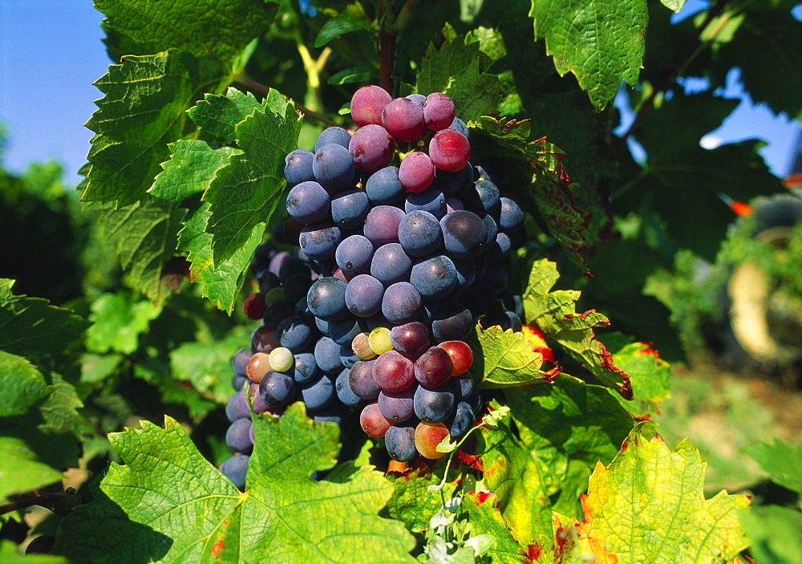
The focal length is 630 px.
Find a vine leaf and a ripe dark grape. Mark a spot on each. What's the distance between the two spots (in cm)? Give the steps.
Vine leaf: at (251, 176), depth ≈ 25.0 cm
Ripe dark grape: at (463, 233), depth ≈ 23.3 cm
Offset across the image ≈ 8.6 cm
Depth offset = 25.0 − 23.3 = 1.7 cm
Straight-line distance = √(offset across the image² + depth offset²) = √(8.6² + 1.7²) = 8.8 cm
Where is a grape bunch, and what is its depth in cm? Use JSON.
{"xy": [382, 278], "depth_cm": 24.4}
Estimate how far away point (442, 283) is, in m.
0.233
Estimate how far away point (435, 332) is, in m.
0.245
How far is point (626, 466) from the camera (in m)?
0.242
